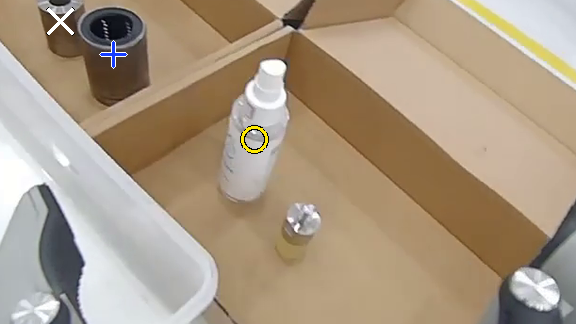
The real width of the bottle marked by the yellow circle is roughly 39mm.
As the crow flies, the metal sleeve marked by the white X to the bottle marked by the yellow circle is 218mm.
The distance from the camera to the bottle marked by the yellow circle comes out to 309mm.
